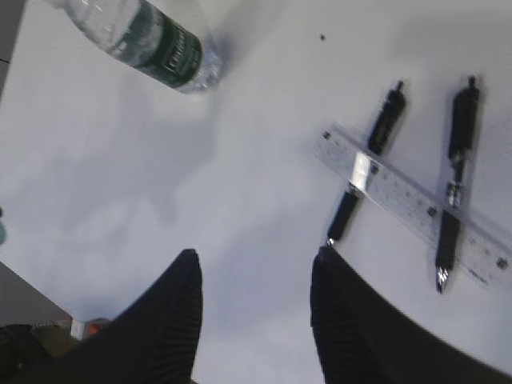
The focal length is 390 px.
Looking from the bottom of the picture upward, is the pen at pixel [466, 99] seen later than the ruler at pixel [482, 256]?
yes
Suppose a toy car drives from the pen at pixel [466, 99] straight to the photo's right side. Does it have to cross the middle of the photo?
no
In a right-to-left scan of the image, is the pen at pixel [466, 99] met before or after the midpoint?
before
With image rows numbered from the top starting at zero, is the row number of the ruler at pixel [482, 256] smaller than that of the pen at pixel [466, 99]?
no
